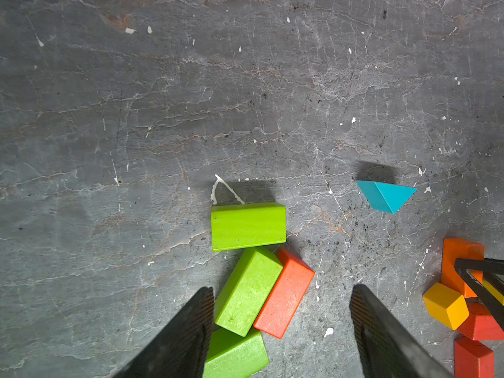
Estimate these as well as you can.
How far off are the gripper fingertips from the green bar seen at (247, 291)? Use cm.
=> 8.7 centimeters
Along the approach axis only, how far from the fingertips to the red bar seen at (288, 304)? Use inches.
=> 2.2 inches
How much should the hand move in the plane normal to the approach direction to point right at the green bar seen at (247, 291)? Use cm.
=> 2.8 centimeters to the left and 6.2 centimeters down
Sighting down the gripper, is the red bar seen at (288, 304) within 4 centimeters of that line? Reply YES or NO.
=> NO
